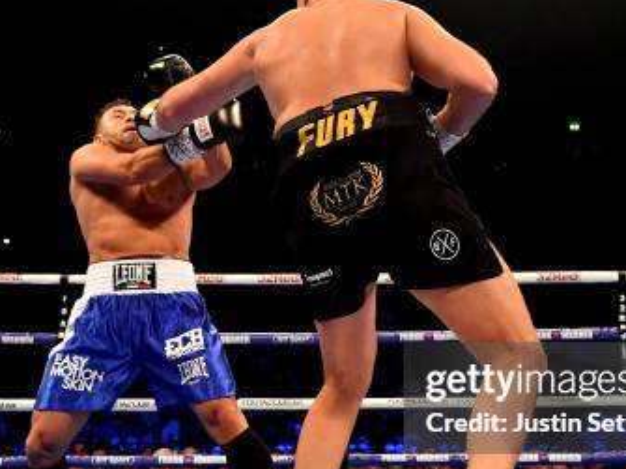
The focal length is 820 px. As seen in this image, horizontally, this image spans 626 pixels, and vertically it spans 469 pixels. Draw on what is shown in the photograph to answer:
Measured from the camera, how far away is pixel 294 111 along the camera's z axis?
5.70 feet

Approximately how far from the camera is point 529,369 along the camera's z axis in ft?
5.10

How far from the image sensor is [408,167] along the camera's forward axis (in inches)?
62.1

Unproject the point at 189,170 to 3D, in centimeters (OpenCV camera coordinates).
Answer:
(-37, -19, 246)

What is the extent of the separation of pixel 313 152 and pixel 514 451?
0.69 metres

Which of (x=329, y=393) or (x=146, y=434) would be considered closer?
(x=329, y=393)

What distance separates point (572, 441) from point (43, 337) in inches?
199

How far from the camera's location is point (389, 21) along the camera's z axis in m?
1.73

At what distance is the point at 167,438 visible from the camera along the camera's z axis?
342 inches

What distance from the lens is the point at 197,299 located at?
8.01 ft

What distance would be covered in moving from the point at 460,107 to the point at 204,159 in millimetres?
926

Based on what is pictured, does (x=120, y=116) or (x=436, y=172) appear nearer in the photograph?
(x=436, y=172)

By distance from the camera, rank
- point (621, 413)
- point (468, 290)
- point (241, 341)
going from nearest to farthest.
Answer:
point (468, 290)
point (241, 341)
point (621, 413)

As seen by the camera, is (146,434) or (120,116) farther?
(146,434)

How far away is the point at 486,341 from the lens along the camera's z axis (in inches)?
62.1

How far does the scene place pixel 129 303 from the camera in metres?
2.38

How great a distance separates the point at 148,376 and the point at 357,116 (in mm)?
1141

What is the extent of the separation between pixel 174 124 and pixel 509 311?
2.84ft

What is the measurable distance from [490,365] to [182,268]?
3.80ft

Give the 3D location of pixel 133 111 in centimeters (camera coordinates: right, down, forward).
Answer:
(-60, -41, 273)

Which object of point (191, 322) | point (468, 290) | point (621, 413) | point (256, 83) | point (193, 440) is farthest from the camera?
point (193, 440)

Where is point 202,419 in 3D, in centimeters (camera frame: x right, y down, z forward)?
(-32, 54, 234)

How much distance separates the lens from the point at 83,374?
7.57 feet
